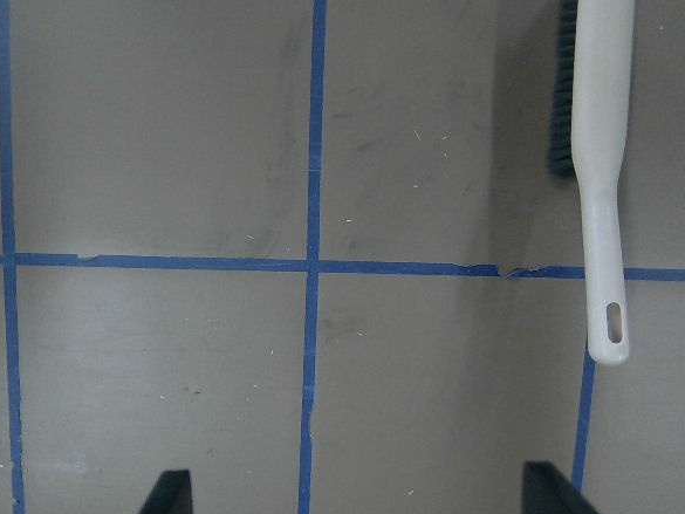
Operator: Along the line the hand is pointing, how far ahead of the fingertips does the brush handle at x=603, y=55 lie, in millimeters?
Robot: Approximately 238 mm.
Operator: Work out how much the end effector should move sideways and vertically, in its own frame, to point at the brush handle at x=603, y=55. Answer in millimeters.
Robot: 188 mm right, 192 mm up.
